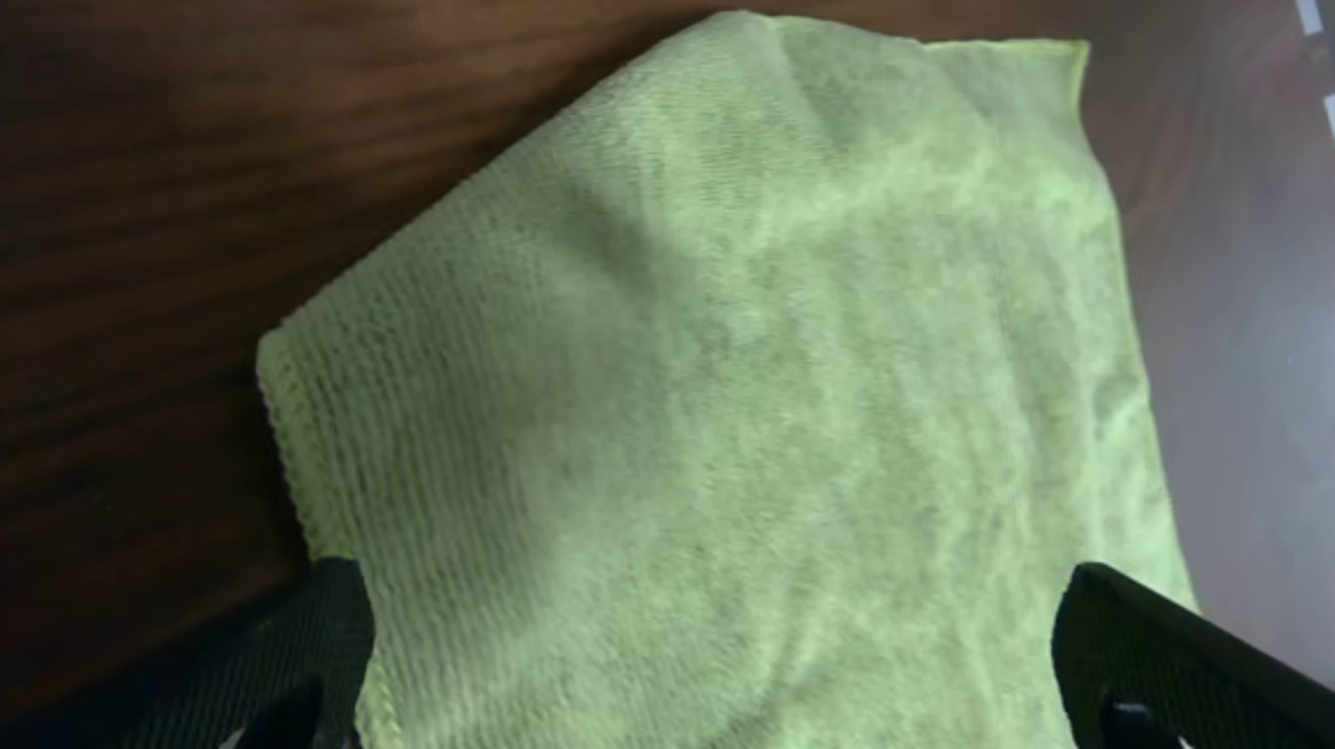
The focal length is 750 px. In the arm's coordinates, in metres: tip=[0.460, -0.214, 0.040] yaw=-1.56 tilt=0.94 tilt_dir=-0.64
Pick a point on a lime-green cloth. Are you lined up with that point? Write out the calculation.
Lime-green cloth: at (709, 402)
Where the gripper would land, going straight down: (539, 578)
Error right in the picture ≈ 0.038 m
Error up in the picture ≈ 0.035 m
Picture right, in the arm's axes = (cos(yaw), sin(yaw)) = (cos(-1.56), sin(-1.56)) = (0.011, -1.000)
Picture up, in the arm's axes = (-sin(yaw), cos(yaw)) = (1.000, 0.011)
Move = error right × picture right + error up × picture up = 0.038 × (0.011, -1.000) + 0.035 × (1.000, 0.011) = (0.035, -0.038) m
Target = tip + move = (0.460, -0.214) + (0.035, -0.038) = (0.495, -0.252) m
Distance to move = √(0.035² + (-0.038)²) = 0.052 m
Lined up (within 0.02 m)? 0.052 ≥ 0.02, so no
